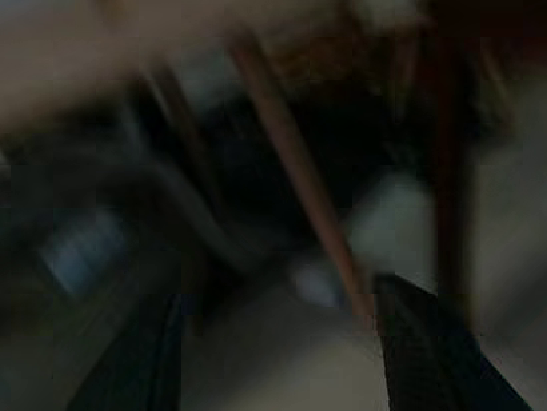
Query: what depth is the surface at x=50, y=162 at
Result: The camera is 88.8 centimetres from the surface at x=50, y=162.
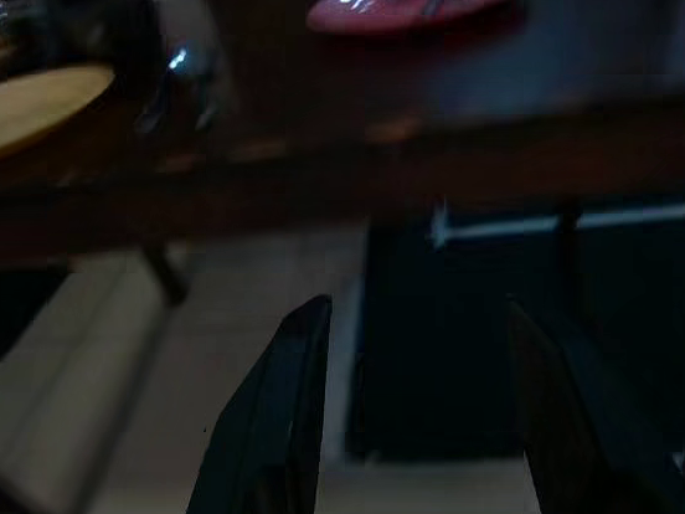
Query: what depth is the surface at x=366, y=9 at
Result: The camera is 46.5 centimetres from the surface at x=366, y=9.
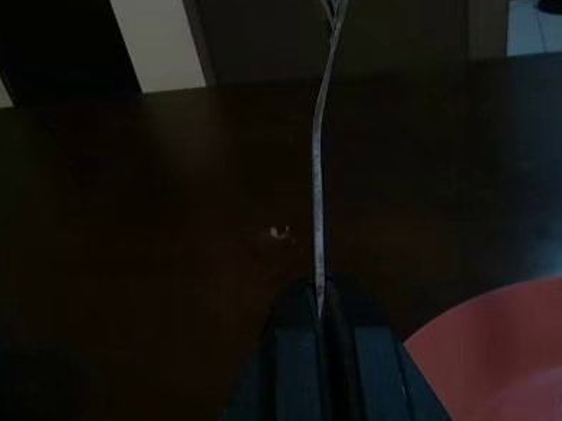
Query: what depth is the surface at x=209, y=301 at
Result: The camera is 35.5 centimetres from the surface at x=209, y=301.
